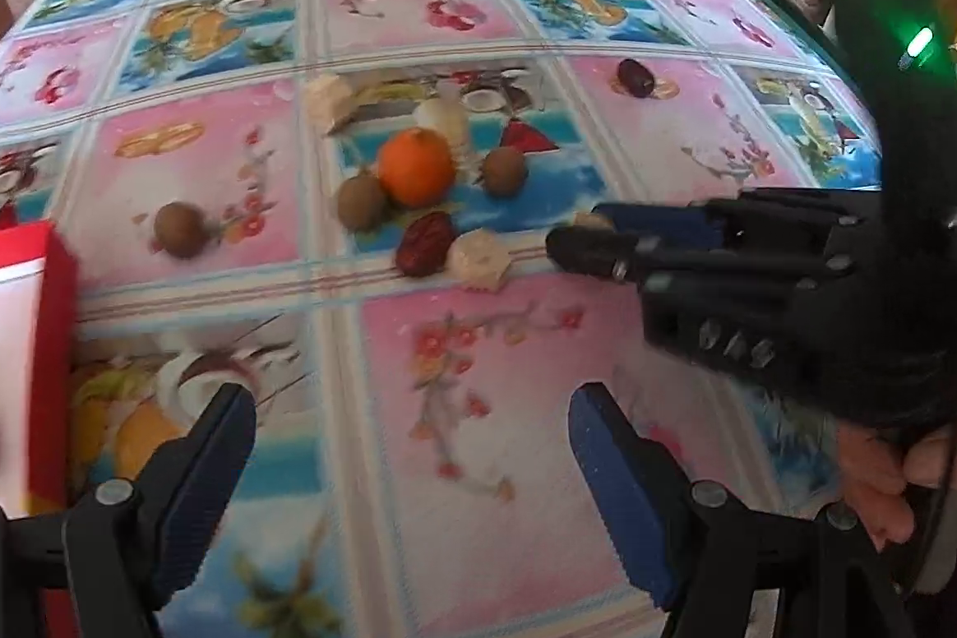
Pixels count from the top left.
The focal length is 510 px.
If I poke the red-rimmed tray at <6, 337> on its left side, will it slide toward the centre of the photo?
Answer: yes
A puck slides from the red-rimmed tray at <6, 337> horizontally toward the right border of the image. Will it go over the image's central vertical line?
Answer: yes
